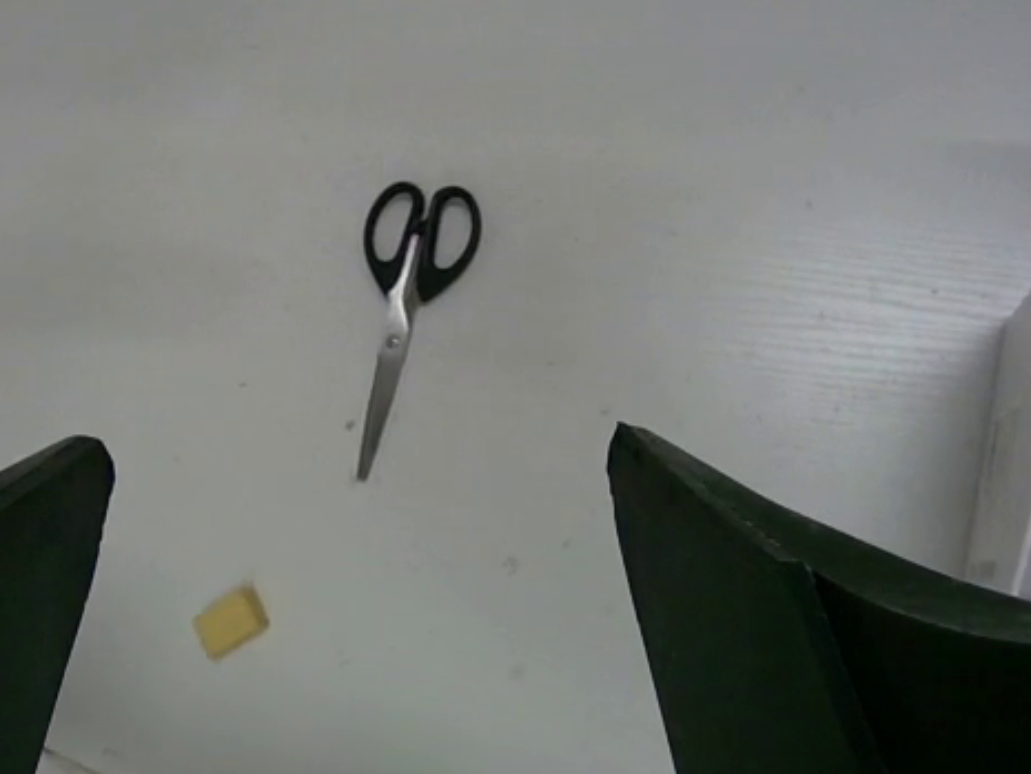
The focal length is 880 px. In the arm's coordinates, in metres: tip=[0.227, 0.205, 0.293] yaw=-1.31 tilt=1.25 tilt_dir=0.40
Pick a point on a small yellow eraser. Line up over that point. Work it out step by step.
Small yellow eraser: at (233, 619)
Where the gripper would land: (614, 573)
Error right in the picture ≈ -0.188 m
Error up in the picture ≈ -0.016 m
Picture right, in the arm's axes = (cos(yaw), sin(yaw)) = (cos(-1.31), sin(-1.31)) = (0.258, -0.966)
Picture up, in the arm's axes = (-sin(yaw), cos(yaw)) = (0.966, 0.258)
Move = error right · picture right + error up · picture up = -0.188 · (0.258, -0.966) + (-0.016) · (0.966, 0.258) = (-0.064, 0.177) m
Goal = tip + move = (0.227, 0.205) + (-0.064, 0.177) = (0.163, 0.382) m
Distance to move = √((-0.064)² + 0.177²) = 0.188 m
Lined up to begin with (within 0.02 m)? 0.188 ≥ 0.02, so no
